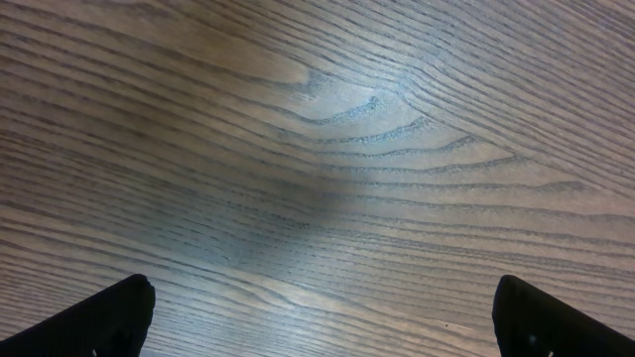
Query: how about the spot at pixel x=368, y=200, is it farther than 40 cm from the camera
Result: No
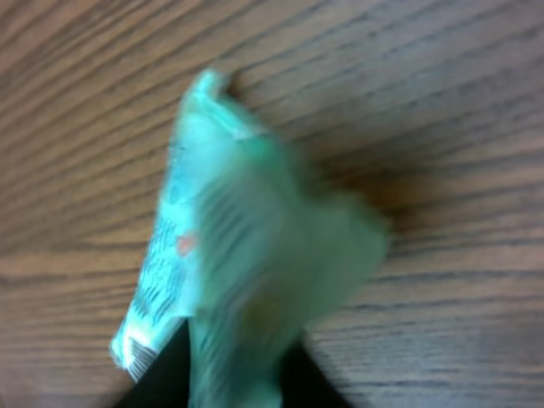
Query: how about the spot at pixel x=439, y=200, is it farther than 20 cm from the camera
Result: No
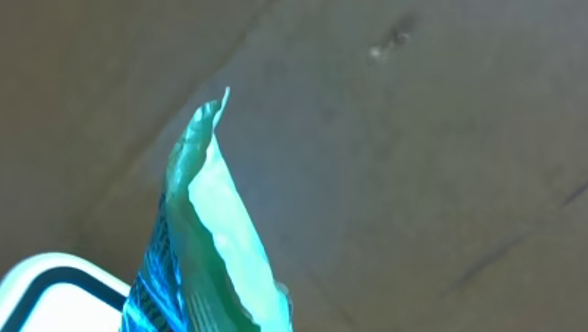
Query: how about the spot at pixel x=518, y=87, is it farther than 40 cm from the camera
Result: No
